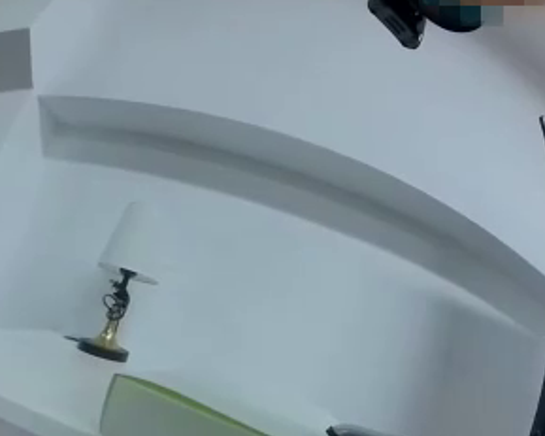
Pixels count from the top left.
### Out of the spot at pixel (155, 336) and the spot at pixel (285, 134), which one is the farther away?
the spot at pixel (285, 134)

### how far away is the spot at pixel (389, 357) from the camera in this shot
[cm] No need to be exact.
approx. 87cm

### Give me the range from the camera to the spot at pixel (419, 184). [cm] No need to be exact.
approx. 93cm

